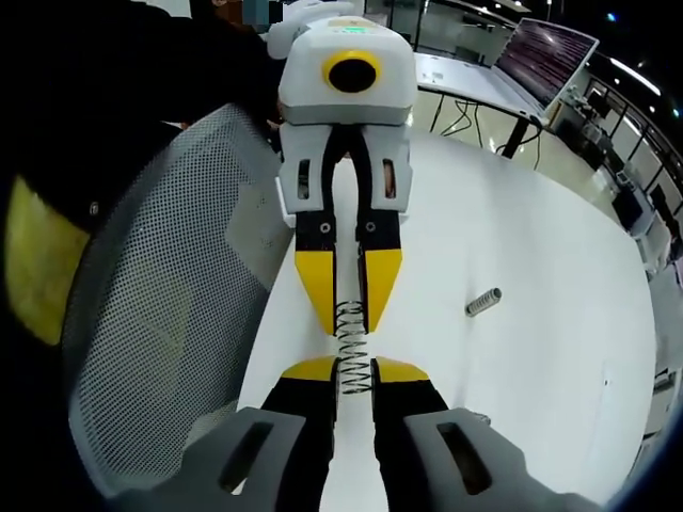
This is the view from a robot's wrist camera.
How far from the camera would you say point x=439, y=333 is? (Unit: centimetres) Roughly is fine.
about 22cm

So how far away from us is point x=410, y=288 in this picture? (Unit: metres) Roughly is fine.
about 0.25m

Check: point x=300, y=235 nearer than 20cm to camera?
yep

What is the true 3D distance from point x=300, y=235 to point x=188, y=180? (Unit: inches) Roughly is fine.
about 6in

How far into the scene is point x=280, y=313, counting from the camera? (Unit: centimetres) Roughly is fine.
about 23cm

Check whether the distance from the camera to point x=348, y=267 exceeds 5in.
yep

